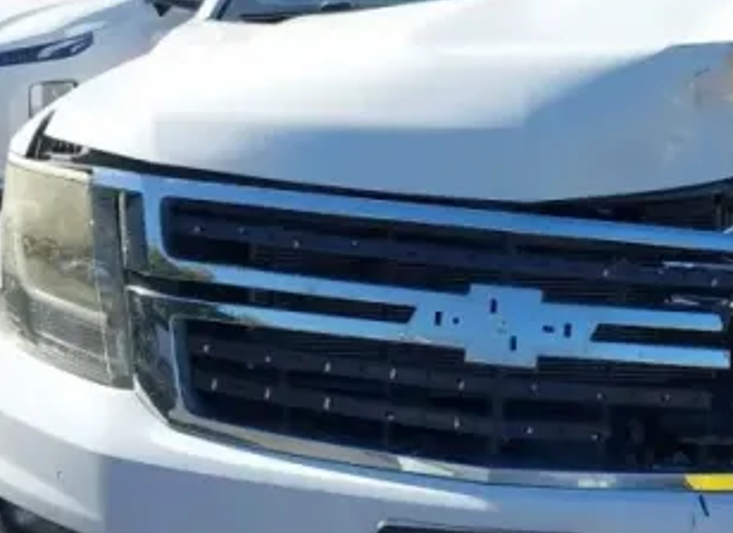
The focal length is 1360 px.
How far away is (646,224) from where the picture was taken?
2.27 meters

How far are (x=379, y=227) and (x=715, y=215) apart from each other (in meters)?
0.57

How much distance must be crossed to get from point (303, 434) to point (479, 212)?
0.49 meters

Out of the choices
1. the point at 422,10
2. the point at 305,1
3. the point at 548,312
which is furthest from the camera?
the point at 305,1

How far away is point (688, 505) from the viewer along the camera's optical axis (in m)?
2.19

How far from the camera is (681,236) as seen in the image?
2.25m

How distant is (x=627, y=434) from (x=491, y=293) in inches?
13.4

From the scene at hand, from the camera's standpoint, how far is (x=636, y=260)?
2.27 meters

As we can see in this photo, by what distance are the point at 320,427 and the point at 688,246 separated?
699 millimetres

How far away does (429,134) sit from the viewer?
227 centimetres

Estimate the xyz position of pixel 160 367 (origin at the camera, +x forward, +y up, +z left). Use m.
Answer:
(2.41, -0.17, 0.35)

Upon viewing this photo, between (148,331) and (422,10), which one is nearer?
(148,331)

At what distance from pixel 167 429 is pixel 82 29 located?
16.6 ft

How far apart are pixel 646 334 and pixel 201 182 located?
2.63ft

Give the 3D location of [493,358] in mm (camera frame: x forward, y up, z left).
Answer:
(2237, -150, -210)

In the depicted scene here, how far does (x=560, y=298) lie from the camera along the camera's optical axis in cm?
228

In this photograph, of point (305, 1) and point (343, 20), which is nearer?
point (343, 20)

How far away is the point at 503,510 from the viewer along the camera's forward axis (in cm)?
219

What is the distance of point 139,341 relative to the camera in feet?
7.96

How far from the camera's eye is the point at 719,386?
228 cm

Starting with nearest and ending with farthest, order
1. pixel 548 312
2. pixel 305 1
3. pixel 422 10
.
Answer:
pixel 548 312, pixel 422 10, pixel 305 1

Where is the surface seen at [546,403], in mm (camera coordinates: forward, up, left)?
(2278, -229, -301)

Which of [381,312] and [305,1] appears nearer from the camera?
[381,312]
